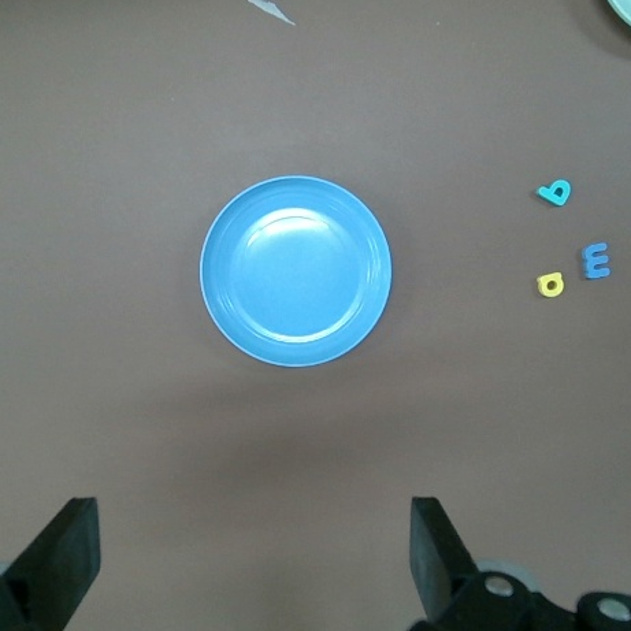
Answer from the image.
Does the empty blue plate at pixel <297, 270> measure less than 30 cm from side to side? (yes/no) yes
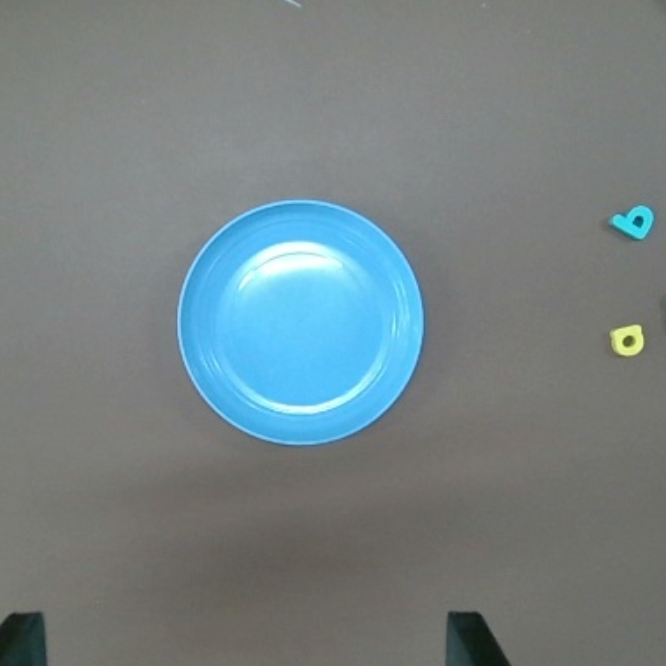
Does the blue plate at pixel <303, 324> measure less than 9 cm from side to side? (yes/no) no
